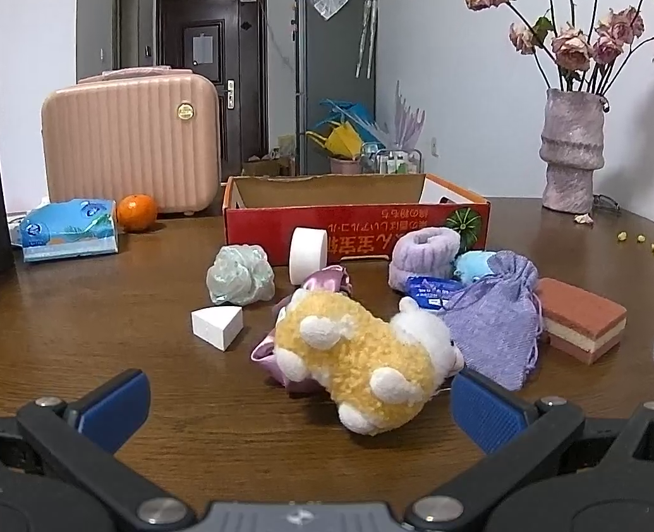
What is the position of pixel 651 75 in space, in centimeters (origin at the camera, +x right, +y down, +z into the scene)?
(69.2, -39.4, 76.6)

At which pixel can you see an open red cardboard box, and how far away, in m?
(356, 220), 0.537 m

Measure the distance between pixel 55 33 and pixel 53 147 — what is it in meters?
2.380

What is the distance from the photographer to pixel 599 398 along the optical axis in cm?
29.7

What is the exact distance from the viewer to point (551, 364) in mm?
342

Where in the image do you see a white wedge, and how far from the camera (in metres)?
[217, 324], 0.365 metres

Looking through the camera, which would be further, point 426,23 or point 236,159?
point 236,159

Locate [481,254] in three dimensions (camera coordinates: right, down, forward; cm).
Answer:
(15.8, -1.1, 46.6)

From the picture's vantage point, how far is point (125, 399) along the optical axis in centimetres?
11.6

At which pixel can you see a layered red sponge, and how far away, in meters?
(583, 318), 0.348 meters

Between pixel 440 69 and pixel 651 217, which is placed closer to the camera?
pixel 651 217

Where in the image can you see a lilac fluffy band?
(422, 255)

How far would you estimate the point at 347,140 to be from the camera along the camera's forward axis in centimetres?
285.6

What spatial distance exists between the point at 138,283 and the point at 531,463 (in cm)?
48.2

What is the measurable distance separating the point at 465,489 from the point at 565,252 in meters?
0.636

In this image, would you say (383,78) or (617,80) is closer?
(617,80)

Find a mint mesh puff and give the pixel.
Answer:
(241, 275)

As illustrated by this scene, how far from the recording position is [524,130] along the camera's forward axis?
1356 millimetres

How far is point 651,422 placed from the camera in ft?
0.258

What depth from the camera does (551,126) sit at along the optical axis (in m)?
0.813

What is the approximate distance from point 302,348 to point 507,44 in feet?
4.916

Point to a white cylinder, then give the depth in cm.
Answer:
(308, 247), 46.0 cm

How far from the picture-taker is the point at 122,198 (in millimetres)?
721
